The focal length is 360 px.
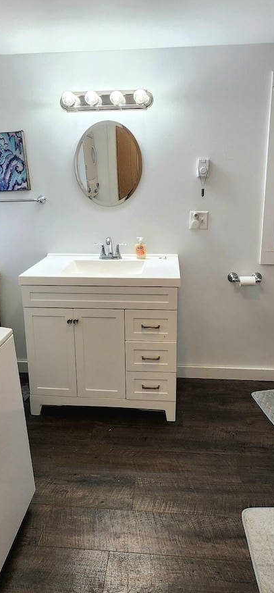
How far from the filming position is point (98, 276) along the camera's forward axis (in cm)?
223

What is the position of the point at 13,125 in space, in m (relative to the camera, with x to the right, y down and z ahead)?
(-0.86, -1.20, 2.40)

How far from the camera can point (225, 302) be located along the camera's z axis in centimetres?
266

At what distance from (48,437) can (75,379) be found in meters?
0.36

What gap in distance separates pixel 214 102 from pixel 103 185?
909 mm

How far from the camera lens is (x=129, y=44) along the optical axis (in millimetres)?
2110

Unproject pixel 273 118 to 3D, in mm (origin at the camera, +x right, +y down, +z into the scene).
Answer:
(880, -1152, 2241)

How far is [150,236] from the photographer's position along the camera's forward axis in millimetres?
2566

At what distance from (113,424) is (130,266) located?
3.35ft

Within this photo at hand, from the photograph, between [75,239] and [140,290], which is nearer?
[140,290]

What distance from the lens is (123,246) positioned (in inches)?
102

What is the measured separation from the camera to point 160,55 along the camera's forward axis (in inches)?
86.2

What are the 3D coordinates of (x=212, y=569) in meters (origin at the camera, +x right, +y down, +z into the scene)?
(0.29, 1.04, 1.52)

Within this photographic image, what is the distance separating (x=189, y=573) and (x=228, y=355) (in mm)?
1504

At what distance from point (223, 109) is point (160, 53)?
1.76 feet

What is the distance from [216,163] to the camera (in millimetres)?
2384

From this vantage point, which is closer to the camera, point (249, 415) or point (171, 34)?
point (171, 34)

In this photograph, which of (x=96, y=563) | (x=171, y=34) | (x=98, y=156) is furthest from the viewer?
(x=98, y=156)

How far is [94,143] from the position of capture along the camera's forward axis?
2.38 meters

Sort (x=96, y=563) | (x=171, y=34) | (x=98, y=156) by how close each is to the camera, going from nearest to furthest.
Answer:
(x=96, y=563), (x=171, y=34), (x=98, y=156)

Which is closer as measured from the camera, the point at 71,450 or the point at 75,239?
the point at 71,450

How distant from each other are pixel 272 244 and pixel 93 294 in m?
1.29

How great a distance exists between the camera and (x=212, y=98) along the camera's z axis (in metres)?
2.26
